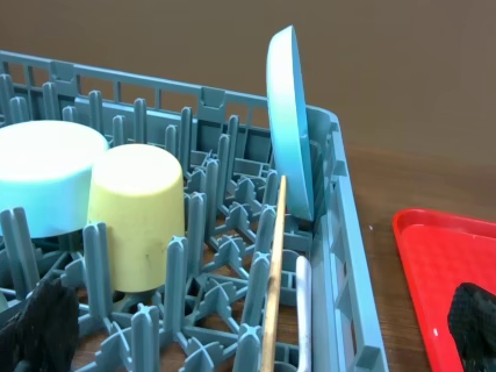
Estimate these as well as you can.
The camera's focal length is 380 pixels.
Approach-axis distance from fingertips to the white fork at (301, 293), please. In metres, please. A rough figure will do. 0.15 metres.
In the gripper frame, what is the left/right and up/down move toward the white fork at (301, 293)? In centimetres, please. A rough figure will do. Right by 3 centimetres / down by 14 centimetres.
